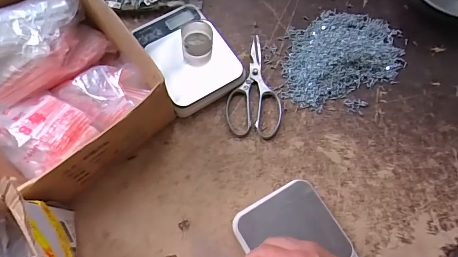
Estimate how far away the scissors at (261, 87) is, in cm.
62.8
